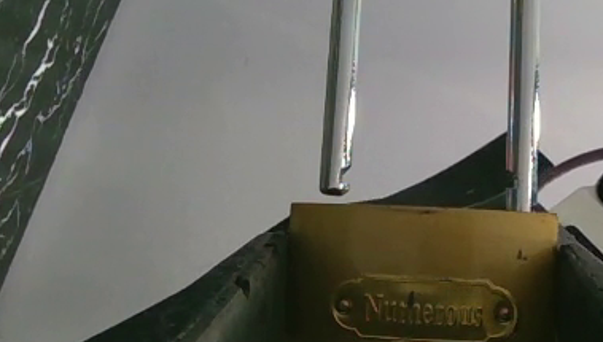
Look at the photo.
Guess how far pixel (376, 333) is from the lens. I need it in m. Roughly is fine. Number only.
0.14
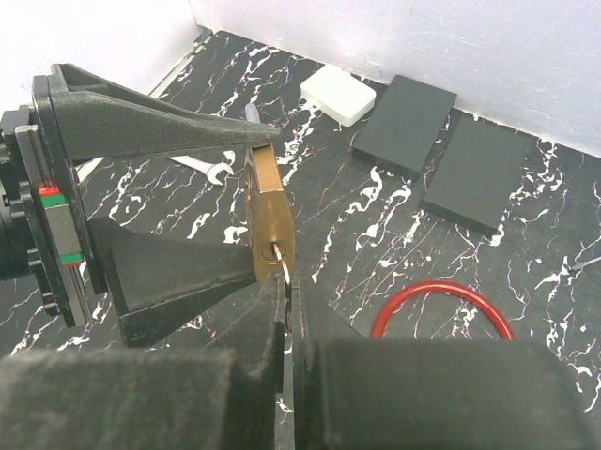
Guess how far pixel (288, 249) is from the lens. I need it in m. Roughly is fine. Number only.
0.16
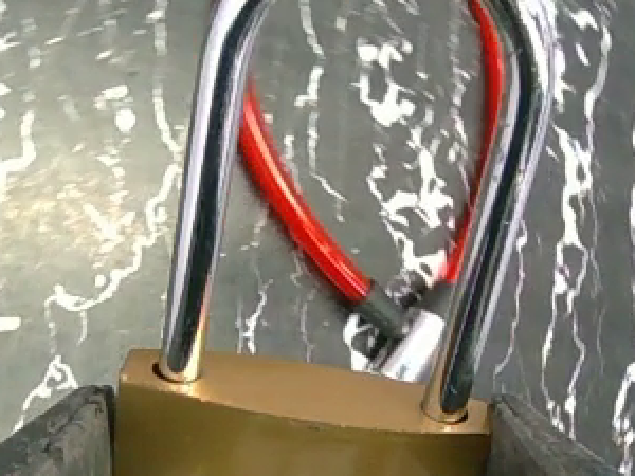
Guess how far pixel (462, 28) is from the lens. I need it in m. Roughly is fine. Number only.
0.49
